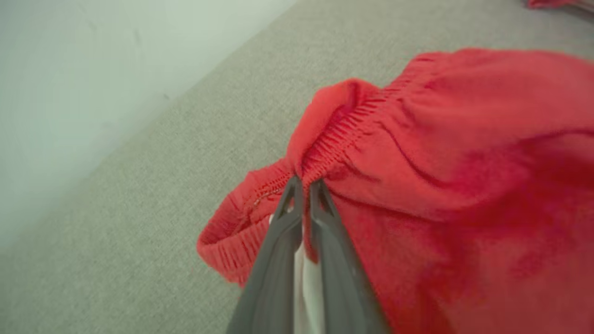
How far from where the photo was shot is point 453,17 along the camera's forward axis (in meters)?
0.21

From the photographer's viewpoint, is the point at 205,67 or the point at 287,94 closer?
the point at 287,94

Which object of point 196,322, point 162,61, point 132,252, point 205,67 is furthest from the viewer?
point 205,67

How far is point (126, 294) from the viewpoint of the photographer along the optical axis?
13.8 centimetres

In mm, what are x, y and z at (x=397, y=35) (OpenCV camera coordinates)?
(96, -135, 211)

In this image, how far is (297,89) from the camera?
19.8 cm

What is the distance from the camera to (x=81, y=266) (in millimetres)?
152

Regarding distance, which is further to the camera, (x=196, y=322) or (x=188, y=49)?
(x=188, y=49)

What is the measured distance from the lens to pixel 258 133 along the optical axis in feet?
0.60

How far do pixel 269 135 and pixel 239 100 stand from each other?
56mm

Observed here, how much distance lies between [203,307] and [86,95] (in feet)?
1.09

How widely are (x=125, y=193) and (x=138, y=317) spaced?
0.314 feet

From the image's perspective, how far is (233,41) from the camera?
398mm

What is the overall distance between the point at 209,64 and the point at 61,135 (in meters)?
0.24

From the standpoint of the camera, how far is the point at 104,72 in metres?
0.29

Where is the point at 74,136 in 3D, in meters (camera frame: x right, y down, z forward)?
(-0.312, -0.056, 0.298)

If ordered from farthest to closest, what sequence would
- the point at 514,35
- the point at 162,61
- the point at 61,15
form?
the point at 162,61
the point at 61,15
the point at 514,35

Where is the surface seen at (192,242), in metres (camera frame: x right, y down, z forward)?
(-0.069, 0.044, 0.148)

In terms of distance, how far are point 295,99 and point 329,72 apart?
0.04m

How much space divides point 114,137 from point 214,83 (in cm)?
23.2

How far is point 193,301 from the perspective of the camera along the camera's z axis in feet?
0.43

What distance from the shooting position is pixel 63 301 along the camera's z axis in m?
0.14

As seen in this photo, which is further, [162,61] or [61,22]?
[162,61]
